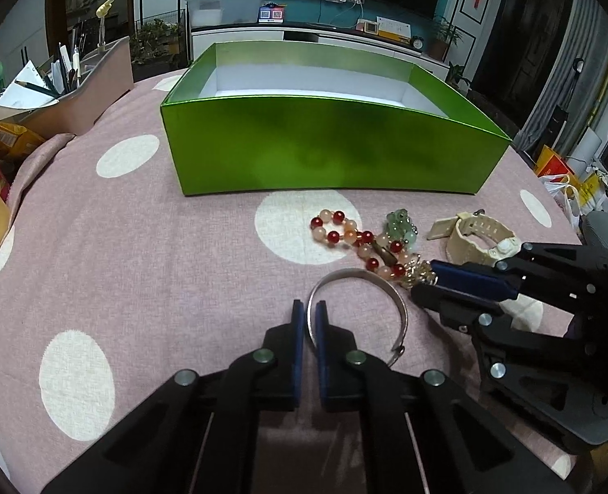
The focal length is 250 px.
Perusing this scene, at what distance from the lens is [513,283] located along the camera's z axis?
10.1 centimetres

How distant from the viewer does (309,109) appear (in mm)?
127

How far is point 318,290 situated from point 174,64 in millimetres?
1871

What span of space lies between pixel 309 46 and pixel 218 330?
320 millimetres

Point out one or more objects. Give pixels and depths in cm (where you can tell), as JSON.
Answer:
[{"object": "bench", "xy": [144, 271], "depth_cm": 13.2}, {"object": "silver bangle", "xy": [366, 275]}]

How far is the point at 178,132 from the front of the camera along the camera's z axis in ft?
0.405

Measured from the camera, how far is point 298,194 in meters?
0.181

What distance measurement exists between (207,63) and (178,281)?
22.4 centimetres

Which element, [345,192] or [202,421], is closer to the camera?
[202,421]

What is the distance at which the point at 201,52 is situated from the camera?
117.2 centimetres

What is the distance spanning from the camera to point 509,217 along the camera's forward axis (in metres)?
0.209

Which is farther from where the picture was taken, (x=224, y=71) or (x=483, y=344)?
(x=224, y=71)

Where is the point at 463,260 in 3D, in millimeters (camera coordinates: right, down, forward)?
(110, 9, 149)

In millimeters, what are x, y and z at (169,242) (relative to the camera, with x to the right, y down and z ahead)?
(-86, -3, 146)

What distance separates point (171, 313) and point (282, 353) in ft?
0.242

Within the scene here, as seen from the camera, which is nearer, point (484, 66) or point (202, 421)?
point (202, 421)

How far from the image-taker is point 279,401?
68 mm

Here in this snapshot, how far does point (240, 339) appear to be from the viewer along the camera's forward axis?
0.119m
